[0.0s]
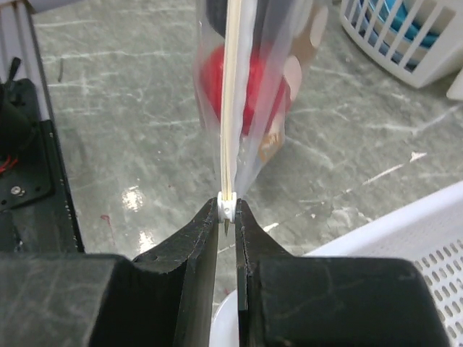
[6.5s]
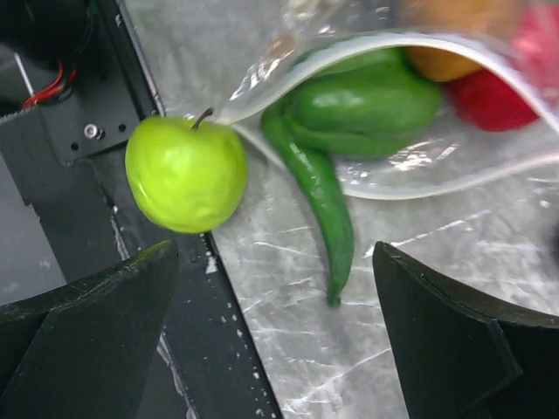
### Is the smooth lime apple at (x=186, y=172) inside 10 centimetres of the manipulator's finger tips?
Yes.

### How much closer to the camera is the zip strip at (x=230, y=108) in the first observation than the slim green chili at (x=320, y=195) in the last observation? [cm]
11 centimetres.

